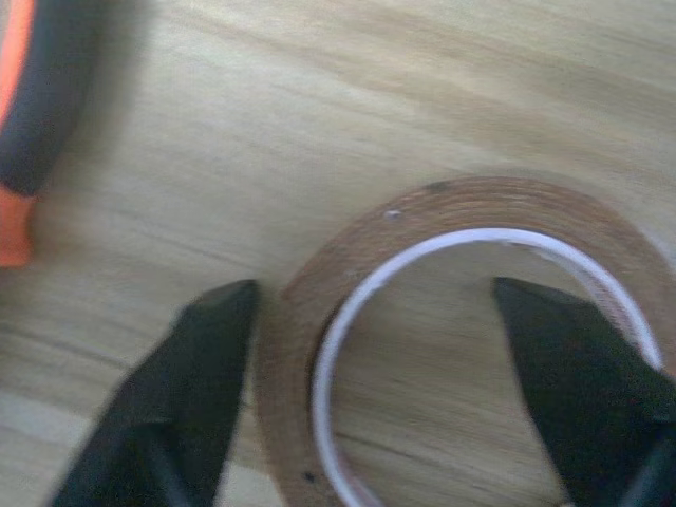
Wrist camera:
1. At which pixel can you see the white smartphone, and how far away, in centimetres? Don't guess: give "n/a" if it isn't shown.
n/a
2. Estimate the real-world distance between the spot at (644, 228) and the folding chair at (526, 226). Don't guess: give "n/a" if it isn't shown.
n/a
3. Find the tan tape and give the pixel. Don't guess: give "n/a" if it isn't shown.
(424, 217)
